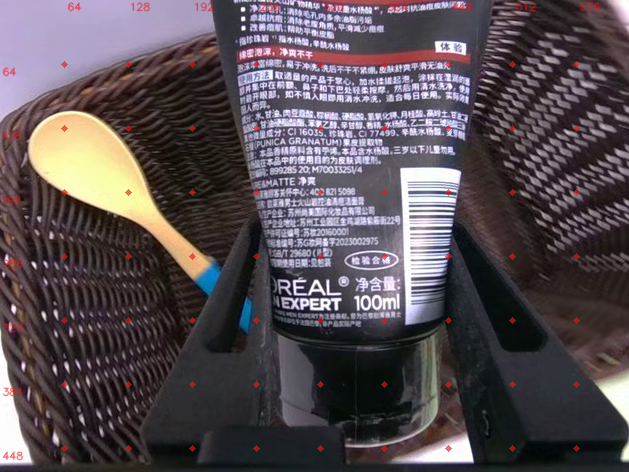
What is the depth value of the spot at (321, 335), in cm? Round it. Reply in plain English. Roughly 10 cm.
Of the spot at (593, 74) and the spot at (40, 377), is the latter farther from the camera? No
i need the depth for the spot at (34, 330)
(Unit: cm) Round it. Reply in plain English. Estimated at 16 cm.
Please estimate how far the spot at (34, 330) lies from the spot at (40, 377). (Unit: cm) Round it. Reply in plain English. That's roughly 2 cm.
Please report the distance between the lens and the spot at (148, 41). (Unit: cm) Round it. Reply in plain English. Close to 19 cm.
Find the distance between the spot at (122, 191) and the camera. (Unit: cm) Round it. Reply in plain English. That's 20 cm.
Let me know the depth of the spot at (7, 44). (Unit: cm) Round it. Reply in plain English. 17 cm or so.
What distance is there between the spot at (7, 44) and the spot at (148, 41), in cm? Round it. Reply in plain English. My estimate is 5 cm.
